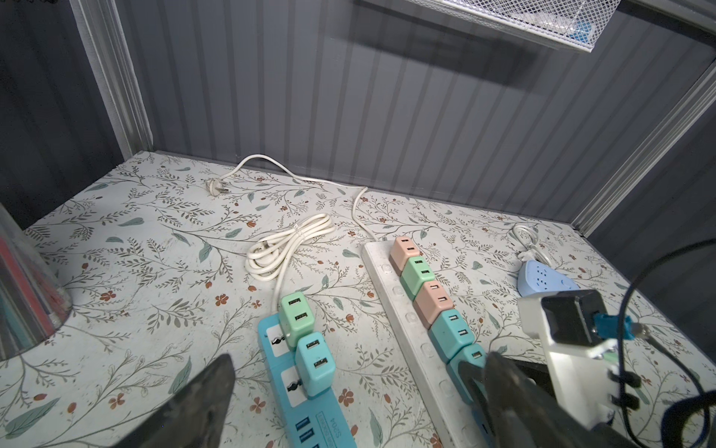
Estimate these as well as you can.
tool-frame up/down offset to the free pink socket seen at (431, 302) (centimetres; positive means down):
13.8
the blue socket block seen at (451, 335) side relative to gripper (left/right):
right
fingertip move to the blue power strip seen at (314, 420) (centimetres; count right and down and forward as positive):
[-3.9, 17.1, 7.2]
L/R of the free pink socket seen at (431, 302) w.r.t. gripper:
right
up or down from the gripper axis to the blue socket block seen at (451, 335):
down
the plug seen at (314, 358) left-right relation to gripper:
left
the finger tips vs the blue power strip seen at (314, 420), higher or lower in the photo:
higher
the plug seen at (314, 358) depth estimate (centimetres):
23.3
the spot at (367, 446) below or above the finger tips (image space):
below
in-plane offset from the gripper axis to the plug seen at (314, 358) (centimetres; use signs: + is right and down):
[-3.9, 12.0]
